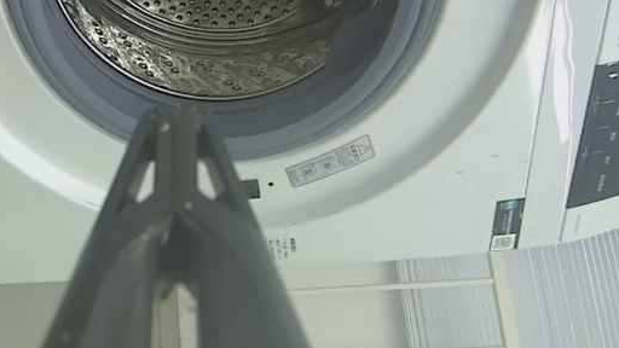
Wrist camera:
Query: Guess how far point column 426, row 132 is from the lens. Use cm.
Result: 55.5 centimetres
Query: Camera-to-point column 333, row 315 range, in cm?
Result: 218.0 centimetres
Query: What's the depth of point column 152, row 93 in this frame, in cm?
Result: 55.0 centimetres
Query: Assess if point column 27, row 219 is at a larger distance from the camera than point column 46, row 10. (yes/no)
Result: yes
Query: Find the depth of point column 3, row 143. Use cm.
Result: 50.9 centimetres
Query: What's the depth to point column 56, row 157, in cm?
Result: 53.8 centimetres
Query: Measure how far point column 426, row 132 and point column 152, row 93 are from each other. Use cm.
Result: 25.1 centimetres
